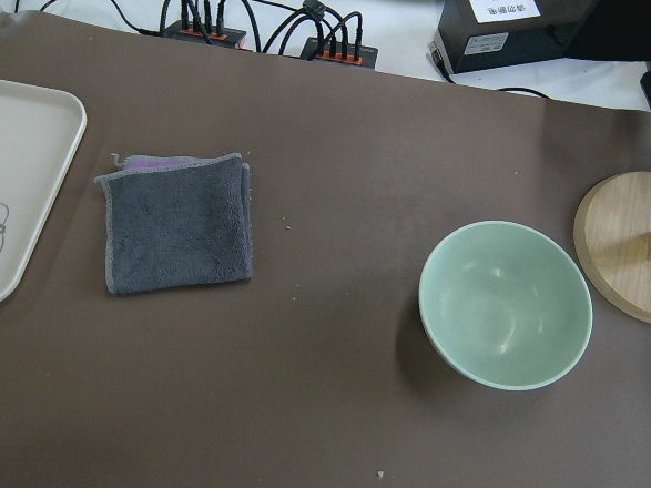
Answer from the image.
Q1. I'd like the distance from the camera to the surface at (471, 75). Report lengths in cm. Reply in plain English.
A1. In camera coordinates, the surface at (471, 75) has a depth of 66.4 cm.

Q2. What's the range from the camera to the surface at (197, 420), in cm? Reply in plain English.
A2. Measured from the camera, the surface at (197, 420) is 41.0 cm away.

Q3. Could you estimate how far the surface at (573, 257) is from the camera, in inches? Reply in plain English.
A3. From where the picture was taken, the surface at (573, 257) is about 18.3 in away.

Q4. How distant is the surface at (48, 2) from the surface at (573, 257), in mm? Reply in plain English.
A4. In the real scene, the surface at (573, 257) and the surface at (48, 2) are separated by 730 mm, point to point.

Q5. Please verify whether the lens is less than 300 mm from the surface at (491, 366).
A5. no

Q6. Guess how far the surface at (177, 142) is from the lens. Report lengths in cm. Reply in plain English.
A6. The range from the camera to the surface at (177, 142) is 50.2 cm.

